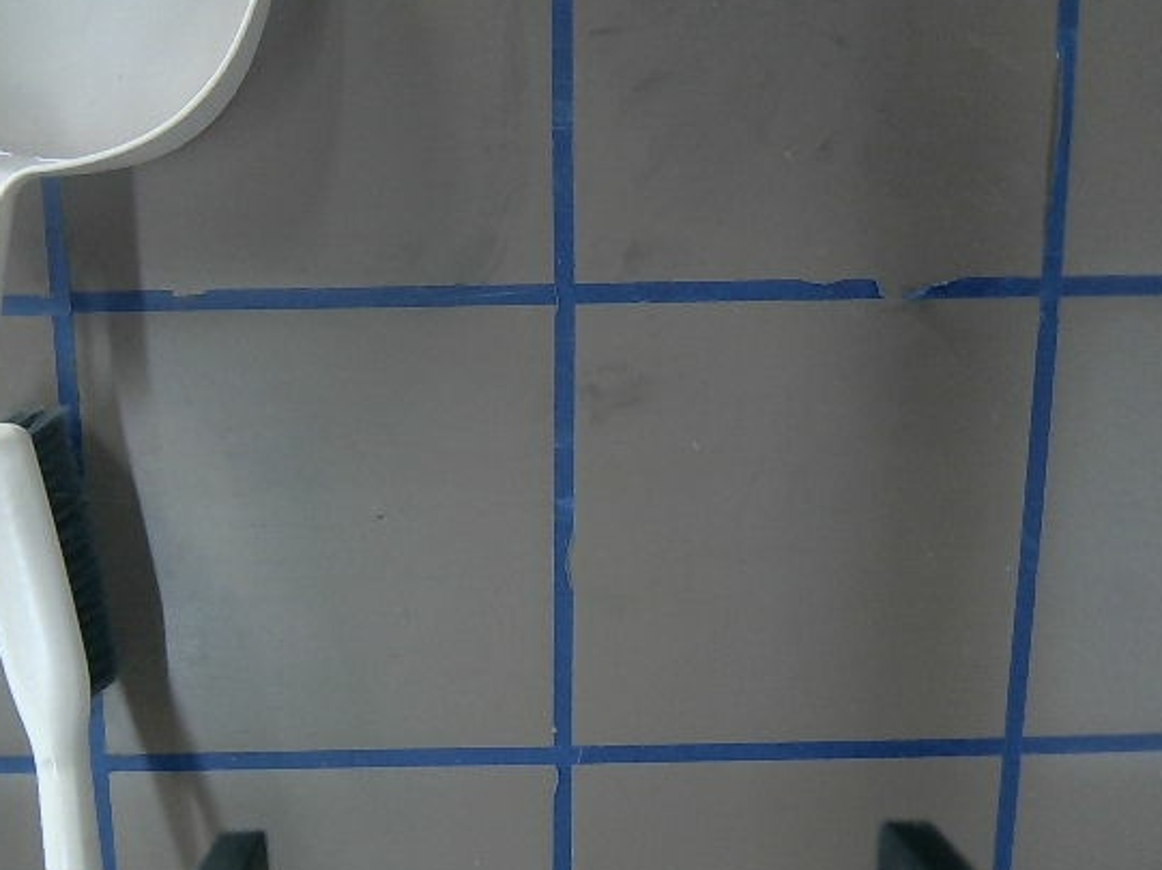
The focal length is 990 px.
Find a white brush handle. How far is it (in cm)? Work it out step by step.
Position in the image: (9, 525)
Endpoints: (14, 699), (89, 683)
Size in pixels = sqrt((89 - 14)^2 + (699 - 683)^2) = 77 px
Physical size: about 3.4 cm
Depth = focal length * physical size / size in pixels = 990 * 3.4 / 77 = 43.7 cm
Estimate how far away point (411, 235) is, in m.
0.477
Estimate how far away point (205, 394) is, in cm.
48.9
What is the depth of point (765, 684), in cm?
51.7
